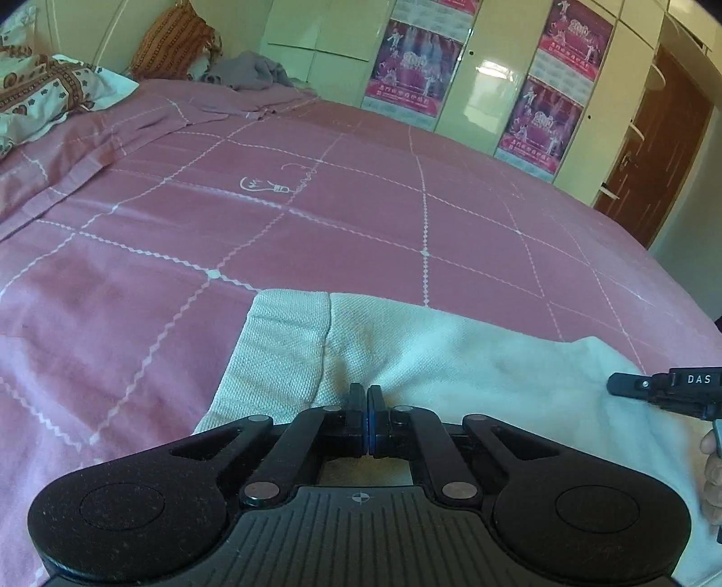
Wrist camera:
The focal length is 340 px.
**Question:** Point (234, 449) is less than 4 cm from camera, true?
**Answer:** No

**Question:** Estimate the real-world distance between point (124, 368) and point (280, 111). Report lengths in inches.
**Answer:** Best guess: 31.0 in.

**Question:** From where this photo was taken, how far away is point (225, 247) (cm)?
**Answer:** It's roughly 24.6 cm from the lens.

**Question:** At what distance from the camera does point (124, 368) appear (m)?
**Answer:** It's 0.142 m away.

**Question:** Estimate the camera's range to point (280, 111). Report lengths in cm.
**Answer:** Its depth is about 72.0 cm.

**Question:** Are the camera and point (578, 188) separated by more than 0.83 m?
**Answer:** Yes

